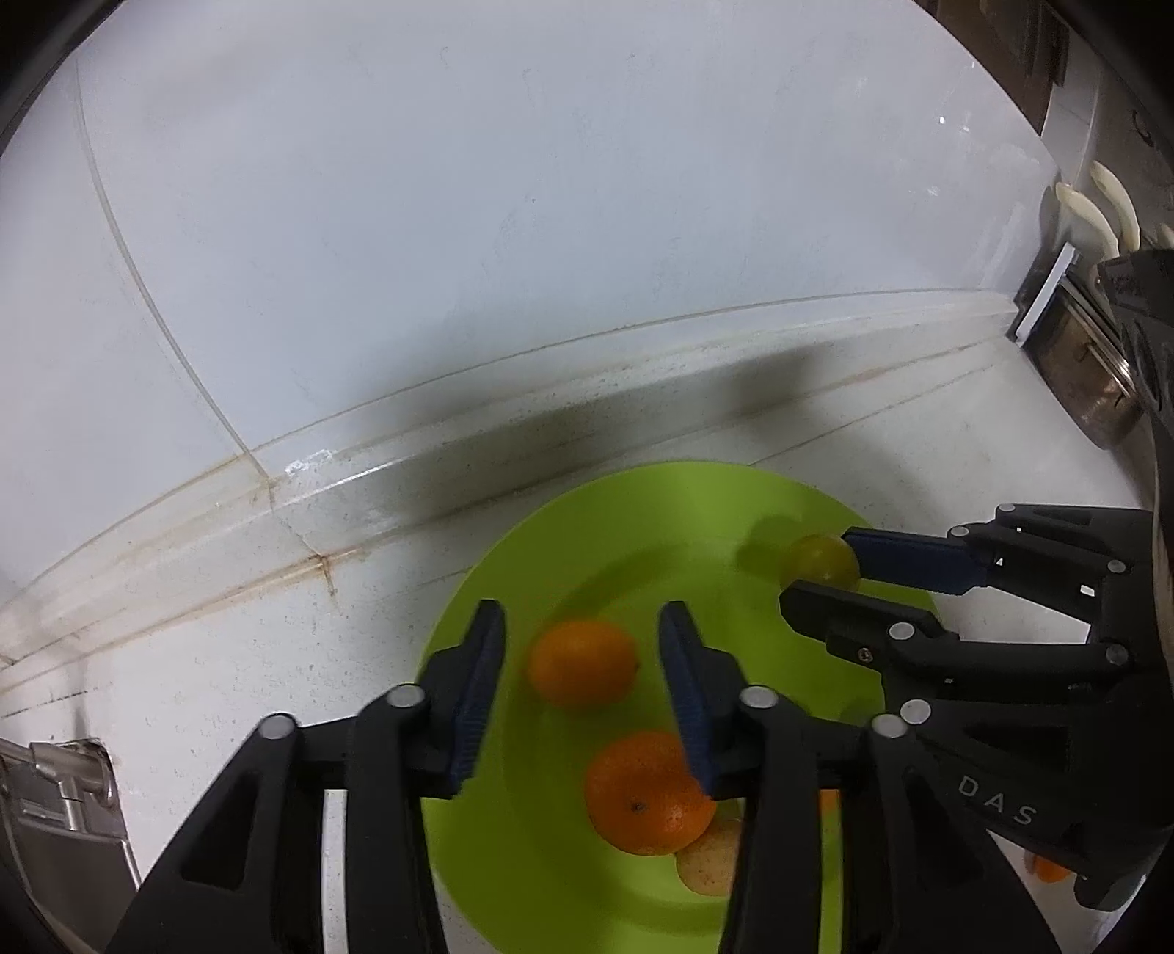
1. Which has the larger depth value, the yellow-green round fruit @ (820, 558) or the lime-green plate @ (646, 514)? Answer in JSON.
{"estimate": "lime-green plate"}
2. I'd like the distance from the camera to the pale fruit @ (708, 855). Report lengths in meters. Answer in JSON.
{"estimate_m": 0.101}
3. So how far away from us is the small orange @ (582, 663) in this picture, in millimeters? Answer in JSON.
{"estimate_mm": 136}
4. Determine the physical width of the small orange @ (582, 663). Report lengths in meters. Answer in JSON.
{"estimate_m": 0.038}
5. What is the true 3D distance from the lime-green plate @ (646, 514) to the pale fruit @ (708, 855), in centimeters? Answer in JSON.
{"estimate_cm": 12.9}
